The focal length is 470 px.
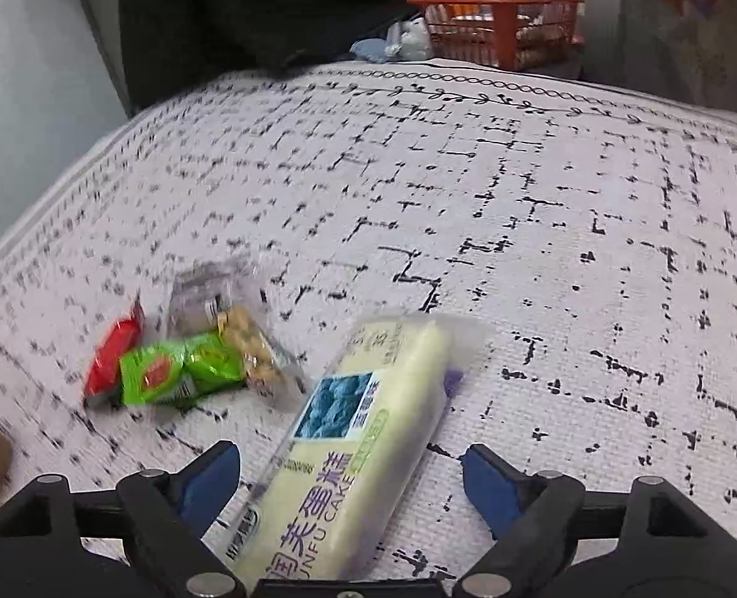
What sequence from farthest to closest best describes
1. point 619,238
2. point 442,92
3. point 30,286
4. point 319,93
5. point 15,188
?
point 15,188, point 319,93, point 442,92, point 30,286, point 619,238

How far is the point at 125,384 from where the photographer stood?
7.20 inches

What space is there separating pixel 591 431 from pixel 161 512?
139 millimetres

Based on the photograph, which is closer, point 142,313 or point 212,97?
point 142,313

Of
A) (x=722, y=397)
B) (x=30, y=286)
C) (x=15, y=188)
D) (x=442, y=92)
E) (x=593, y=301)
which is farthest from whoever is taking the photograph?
(x=15, y=188)

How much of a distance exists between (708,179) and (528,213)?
0.133 metres

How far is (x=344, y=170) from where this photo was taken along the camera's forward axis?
294mm

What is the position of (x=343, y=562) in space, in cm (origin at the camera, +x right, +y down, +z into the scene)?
(-0.6, 6.4, 10.2)

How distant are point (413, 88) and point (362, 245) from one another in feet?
0.631

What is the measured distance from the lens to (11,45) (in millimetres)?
858

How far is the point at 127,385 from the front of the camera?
0.599 feet

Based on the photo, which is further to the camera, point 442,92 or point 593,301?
point 442,92

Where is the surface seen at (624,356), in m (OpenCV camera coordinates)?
(0.101, 0.021, 0.165)

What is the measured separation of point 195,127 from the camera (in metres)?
0.389

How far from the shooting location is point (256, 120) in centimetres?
36.8

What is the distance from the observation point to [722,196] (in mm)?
218

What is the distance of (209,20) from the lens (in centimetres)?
40.0

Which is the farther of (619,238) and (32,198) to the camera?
(32,198)

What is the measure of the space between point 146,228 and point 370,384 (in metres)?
0.236

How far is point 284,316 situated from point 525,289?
111 mm

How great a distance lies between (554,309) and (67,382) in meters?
0.251

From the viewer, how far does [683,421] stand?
14.2 cm

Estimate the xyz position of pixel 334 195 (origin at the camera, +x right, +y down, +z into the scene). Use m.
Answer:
(-0.020, -0.062, 0.277)
